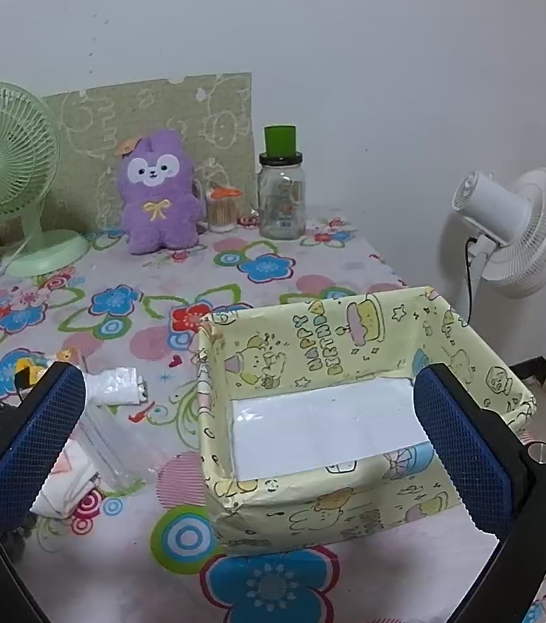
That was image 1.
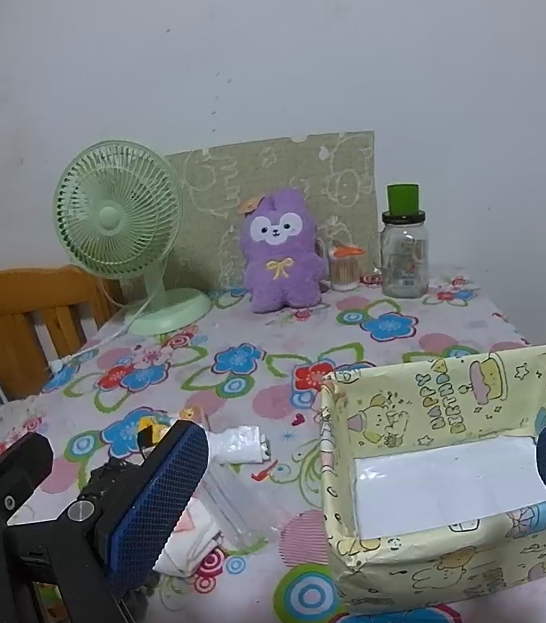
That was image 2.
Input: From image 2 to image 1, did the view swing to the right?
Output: yes
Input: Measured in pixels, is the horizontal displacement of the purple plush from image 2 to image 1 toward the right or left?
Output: left
